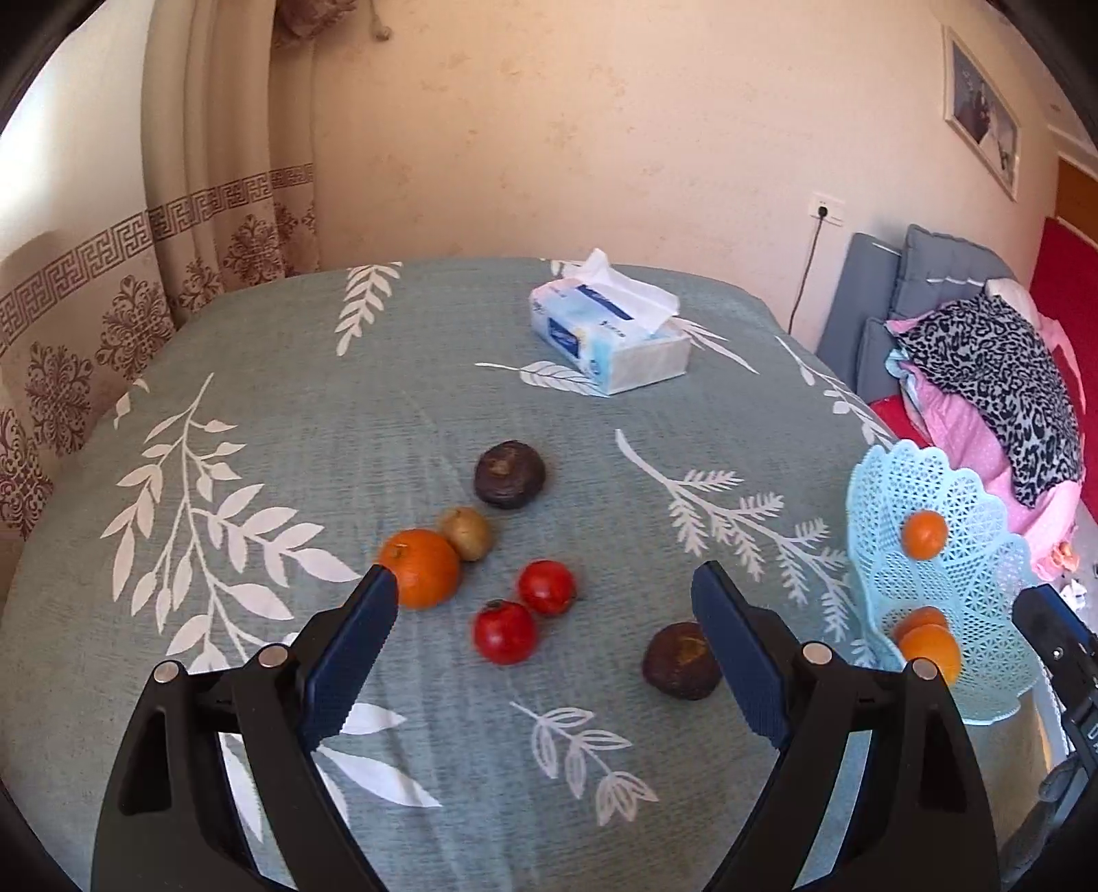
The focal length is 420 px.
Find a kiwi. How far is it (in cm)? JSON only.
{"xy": [467, 532], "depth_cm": 20.5}
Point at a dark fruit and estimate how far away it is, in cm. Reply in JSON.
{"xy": [681, 661], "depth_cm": 16.2}
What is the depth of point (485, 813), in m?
0.124
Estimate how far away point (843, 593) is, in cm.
20.9
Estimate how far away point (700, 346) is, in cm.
40.8
